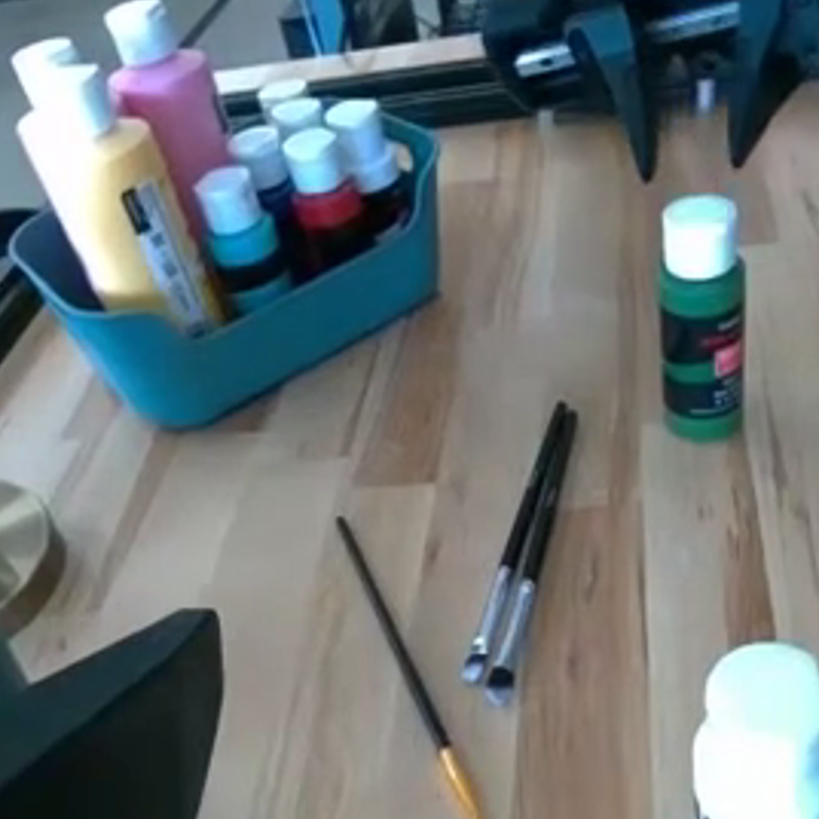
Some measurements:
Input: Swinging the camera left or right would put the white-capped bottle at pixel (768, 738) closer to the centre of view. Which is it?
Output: right
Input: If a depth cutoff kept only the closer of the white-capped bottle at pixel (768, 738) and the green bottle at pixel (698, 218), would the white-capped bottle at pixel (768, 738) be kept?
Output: yes
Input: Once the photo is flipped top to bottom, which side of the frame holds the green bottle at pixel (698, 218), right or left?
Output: right
